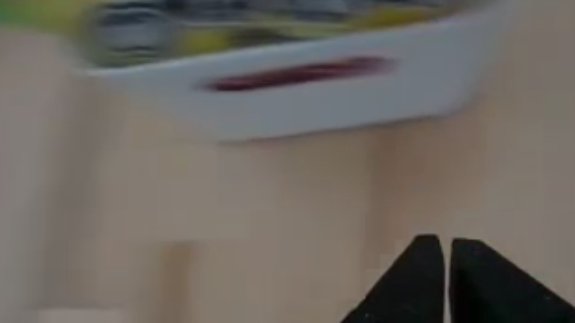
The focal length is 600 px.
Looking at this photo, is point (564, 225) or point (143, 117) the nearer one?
point (564, 225)

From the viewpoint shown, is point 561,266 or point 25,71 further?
point 25,71

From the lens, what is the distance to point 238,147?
25.6 centimetres

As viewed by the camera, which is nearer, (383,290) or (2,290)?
(383,290)

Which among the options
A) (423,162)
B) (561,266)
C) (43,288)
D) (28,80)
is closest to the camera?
(561,266)

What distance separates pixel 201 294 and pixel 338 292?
0.178ft

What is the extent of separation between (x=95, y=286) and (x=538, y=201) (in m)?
0.18

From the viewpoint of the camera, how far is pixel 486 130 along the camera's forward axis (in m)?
0.23

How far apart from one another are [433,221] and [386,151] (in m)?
0.03

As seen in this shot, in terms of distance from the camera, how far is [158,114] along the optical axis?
0.890ft

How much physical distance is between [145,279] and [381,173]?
0.10 m

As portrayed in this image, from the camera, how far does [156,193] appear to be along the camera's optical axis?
26.0 cm

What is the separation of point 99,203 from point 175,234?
0.04 meters

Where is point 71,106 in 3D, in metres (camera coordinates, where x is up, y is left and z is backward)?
(0.024, 0.093, -0.286)

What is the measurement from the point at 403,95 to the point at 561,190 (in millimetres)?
70

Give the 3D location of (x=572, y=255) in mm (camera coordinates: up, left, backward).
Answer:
(-34, -102, -202)

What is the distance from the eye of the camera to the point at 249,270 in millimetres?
238

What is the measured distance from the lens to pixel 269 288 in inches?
9.18

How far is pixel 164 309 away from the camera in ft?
0.80

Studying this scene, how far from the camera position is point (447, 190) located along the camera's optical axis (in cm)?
22.4

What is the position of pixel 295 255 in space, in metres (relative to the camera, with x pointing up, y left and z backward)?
(-0.036, -0.004, -0.234)

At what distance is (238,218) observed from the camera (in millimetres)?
246

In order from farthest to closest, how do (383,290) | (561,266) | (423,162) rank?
1. (423,162)
2. (561,266)
3. (383,290)
